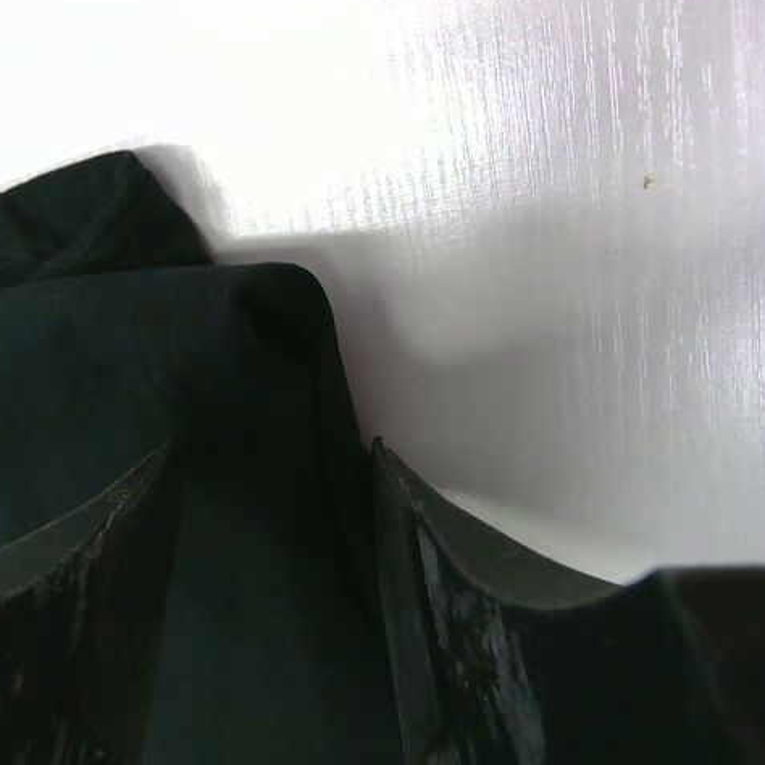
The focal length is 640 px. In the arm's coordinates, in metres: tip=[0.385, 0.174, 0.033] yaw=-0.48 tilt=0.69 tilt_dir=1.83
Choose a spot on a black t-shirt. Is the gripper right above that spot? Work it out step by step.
Black t-shirt: pixel (21, 378)
Spot straight below the gripper: (273, 464)
Error right in the image ≈ -0.070 m
Error up in the image ≈ 0.013 m
Image right, in the arm's axes = (cos(yaw), sin(yaw)) = (cos(-0.48), sin(-0.48)) = (0.887, -0.462)
Image up, in the arm's axes = (-sin(yaw), cos(yaw)) = (0.462, 0.887)
Move = error right · image right + error up · image up = -0.070 · (0.887, -0.462) + 0.013 · (0.462, 0.887) = (-0.056, 0.044) m
New position = tip + move = (0.385, 0.174) + (-0.056, 0.044) = (0.329, 0.218) m
Length of the move = √((-0.056)² + 0.044²) = 0.071 m
Lined up (within 0.02 m)? 0.071 ≥ 0.02, so no
